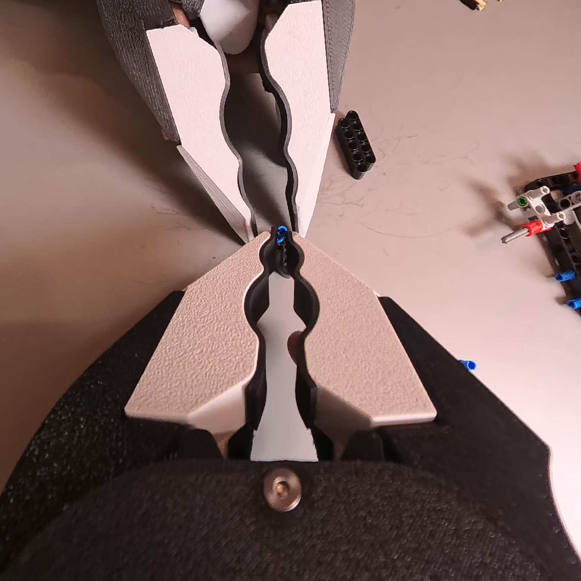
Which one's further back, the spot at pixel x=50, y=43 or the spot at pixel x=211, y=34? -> Between the spot at pixel x=50, y=43 and the spot at pixel x=211, y=34, the greater distance from the camera belongs to the spot at pixel x=50, y=43.
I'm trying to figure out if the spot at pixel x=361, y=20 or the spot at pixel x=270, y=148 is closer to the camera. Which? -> Depth-wise, of the spot at pixel x=361, y=20 and the spot at pixel x=270, y=148, the nearer is the spot at pixel x=270, y=148.
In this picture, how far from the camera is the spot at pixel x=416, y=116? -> The estimated depth of the spot at pixel x=416, y=116 from the camera is 20.9 cm.
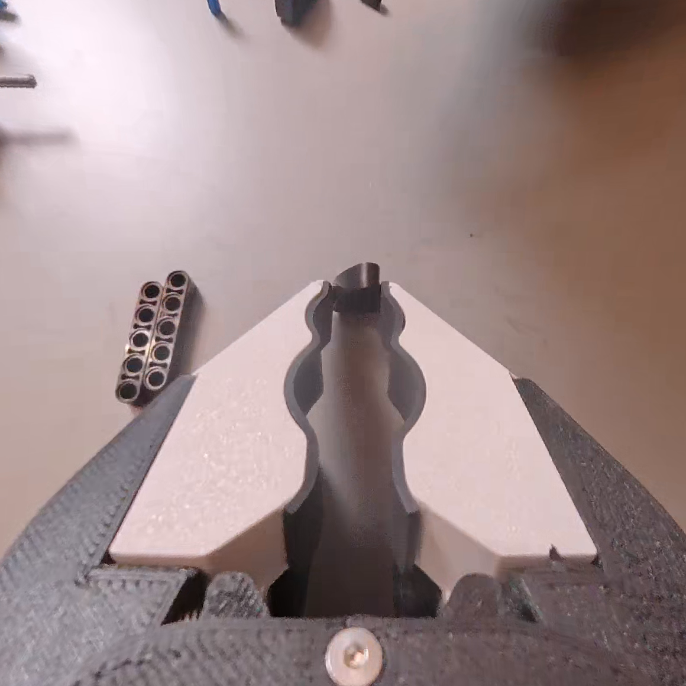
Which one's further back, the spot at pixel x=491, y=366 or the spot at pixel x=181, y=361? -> Between the spot at pixel x=491, y=366 and the spot at pixel x=181, y=361, the greater distance from the camera belongs to the spot at pixel x=181, y=361.
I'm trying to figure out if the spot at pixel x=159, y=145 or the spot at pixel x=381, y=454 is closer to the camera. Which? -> Depth-wise, of the spot at pixel x=159, y=145 and the spot at pixel x=381, y=454, the nearer is the spot at pixel x=381, y=454.
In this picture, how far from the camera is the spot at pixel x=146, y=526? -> The estimated depth of the spot at pixel x=146, y=526 from the camera is 6.9 cm.
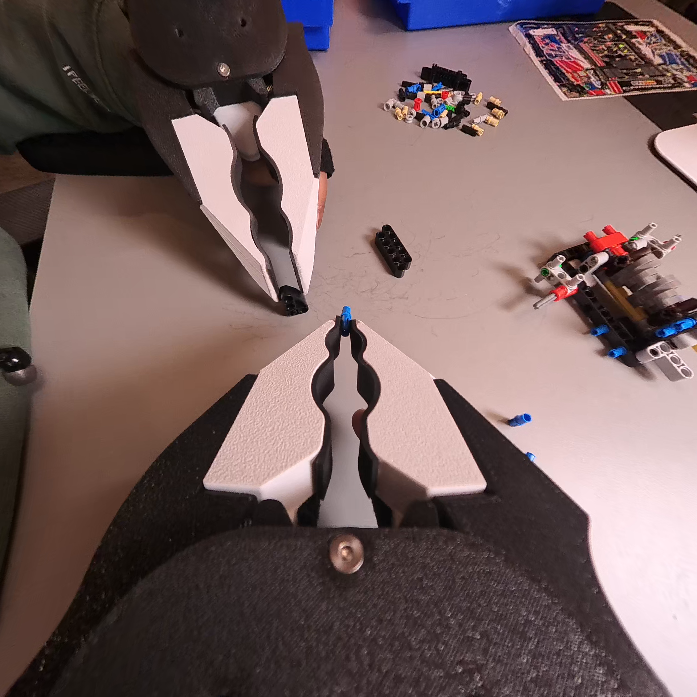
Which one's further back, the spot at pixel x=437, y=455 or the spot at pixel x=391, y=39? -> Between the spot at pixel x=437, y=455 and the spot at pixel x=391, y=39, the greater distance from the camera belongs to the spot at pixel x=391, y=39.
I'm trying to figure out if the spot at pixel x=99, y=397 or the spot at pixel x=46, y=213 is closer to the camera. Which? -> Depth-wise, of the spot at pixel x=99, y=397 and the spot at pixel x=46, y=213, the nearer is the spot at pixel x=99, y=397.
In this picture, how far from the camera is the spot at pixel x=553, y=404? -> The estimated depth of the spot at pixel x=553, y=404 from the camera is 17.3 cm.
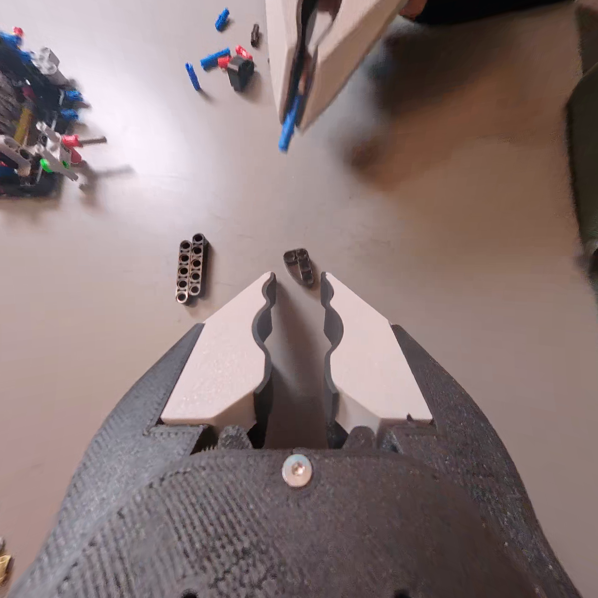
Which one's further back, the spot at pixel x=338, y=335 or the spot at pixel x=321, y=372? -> Between the spot at pixel x=338, y=335 and the spot at pixel x=321, y=372, the greater distance from the camera belongs to the spot at pixel x=321, y=372.
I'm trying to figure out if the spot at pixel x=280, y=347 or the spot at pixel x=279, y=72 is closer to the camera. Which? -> Depth-wise, of the spot at pixel x=280, y=347 and the spot at pixel x=279, y=72, the nearer is the spot at pixel x=279, y=72.
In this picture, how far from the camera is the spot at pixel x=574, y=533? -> The estimated depth of the spot at pixel x=574, y=533 from the camera is 12.9 cm.
